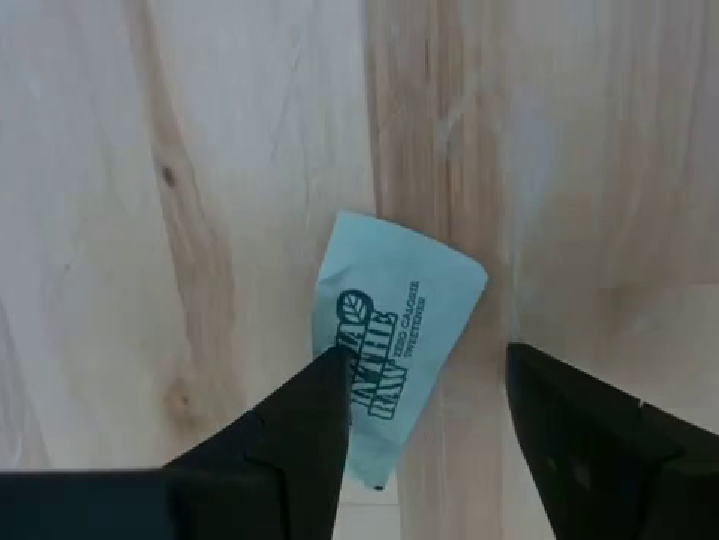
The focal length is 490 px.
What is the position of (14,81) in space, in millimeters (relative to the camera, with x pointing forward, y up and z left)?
(102, 39, 71)

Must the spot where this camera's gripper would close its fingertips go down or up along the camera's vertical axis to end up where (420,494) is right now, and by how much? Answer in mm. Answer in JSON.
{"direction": "down", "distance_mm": 34}

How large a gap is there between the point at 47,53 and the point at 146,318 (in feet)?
0.191

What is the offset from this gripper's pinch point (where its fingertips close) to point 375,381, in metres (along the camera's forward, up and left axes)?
(-0.001, -0.005, 0.011)

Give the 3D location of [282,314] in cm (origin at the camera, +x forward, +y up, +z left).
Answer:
(10.8, -1.0, 1.7)

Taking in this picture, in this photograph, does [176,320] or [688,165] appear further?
[176,320]

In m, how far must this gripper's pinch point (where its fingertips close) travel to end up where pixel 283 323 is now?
0.033

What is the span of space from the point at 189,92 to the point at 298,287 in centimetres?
4.5

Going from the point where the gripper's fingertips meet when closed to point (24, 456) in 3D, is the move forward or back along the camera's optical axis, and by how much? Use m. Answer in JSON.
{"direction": "forward", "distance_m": 0.021}

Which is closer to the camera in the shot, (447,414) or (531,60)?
(531,60)

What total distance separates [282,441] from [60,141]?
0.273 ft

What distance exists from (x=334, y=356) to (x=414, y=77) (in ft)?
0.185

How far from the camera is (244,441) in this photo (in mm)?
64

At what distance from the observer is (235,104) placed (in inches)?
3.84

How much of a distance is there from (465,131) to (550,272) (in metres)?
0.033

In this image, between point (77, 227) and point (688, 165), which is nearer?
point (688, 165)

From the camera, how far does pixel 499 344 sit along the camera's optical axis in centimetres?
10.3

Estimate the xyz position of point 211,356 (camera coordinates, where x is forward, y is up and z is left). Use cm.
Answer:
(11.4, -2.0, 3.4)

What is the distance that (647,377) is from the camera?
0.330 ft

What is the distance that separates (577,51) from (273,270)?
7.3 cm

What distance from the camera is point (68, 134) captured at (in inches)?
4.09

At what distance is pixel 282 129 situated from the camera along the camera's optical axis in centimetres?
9.8

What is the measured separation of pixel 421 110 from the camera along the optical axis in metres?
0.093

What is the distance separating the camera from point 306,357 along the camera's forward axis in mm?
111

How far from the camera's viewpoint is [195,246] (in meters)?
0.107
